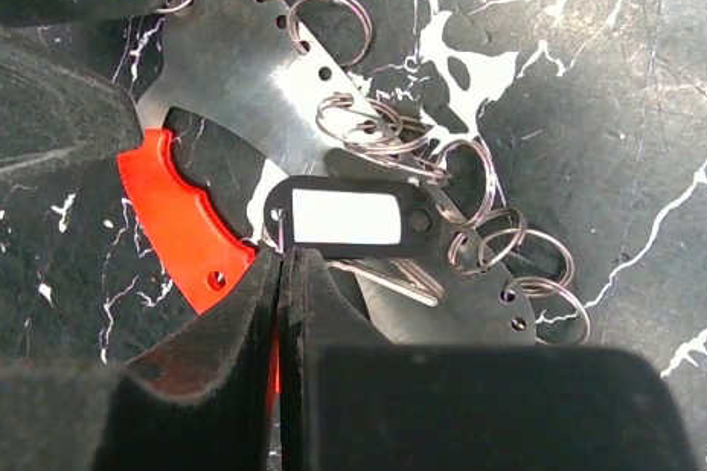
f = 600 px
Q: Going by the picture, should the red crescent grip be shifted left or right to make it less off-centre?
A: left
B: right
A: B
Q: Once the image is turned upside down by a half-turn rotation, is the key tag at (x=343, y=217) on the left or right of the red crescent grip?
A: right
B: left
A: B
